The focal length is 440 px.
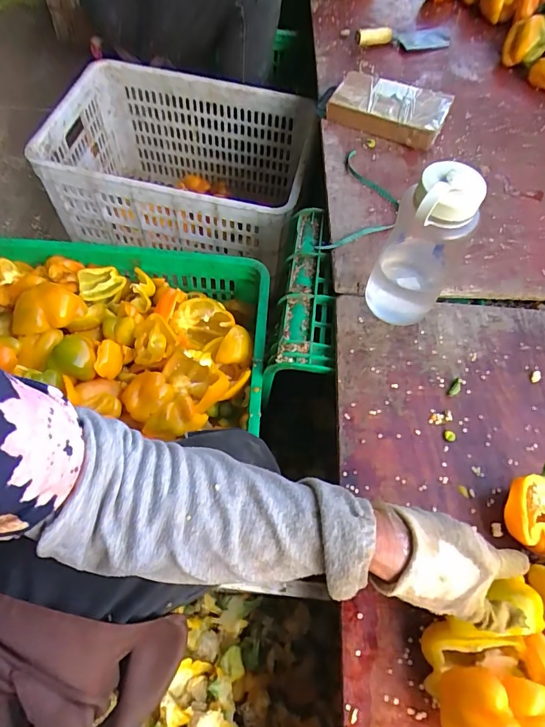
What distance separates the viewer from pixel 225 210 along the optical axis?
2.509ft

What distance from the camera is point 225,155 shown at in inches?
39.74

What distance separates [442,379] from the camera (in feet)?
1.843

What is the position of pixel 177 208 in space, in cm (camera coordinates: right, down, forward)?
(-17.1, -27.8, 79.4)

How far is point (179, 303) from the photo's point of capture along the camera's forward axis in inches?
26.76

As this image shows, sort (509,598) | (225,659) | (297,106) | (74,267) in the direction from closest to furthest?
(509,598)
(225,659)
(74,267)
(297,106)

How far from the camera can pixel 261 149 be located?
3.181 feet

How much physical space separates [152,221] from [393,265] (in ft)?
1.615

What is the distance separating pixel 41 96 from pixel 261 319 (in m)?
1.162

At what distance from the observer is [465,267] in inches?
25.15

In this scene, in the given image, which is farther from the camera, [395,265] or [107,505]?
[395,265]

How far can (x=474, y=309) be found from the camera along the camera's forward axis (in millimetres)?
616

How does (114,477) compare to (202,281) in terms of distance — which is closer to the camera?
(114,477)

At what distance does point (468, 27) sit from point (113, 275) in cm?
104.9

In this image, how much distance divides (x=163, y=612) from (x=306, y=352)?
0.332 metres

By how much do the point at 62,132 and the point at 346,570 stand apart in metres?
0.926

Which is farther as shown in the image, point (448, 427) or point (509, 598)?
point (448, 427)

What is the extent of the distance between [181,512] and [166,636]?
0.219 meters

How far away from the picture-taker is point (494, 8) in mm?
990

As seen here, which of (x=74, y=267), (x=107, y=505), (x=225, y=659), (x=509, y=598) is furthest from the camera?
(x=74, y=267)

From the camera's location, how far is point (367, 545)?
32.1 cm

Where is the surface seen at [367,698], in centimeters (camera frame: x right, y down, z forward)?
(8.6, 30.5, 40.2)

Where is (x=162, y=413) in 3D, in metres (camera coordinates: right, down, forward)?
(-0.139, 0.063, 0.560)
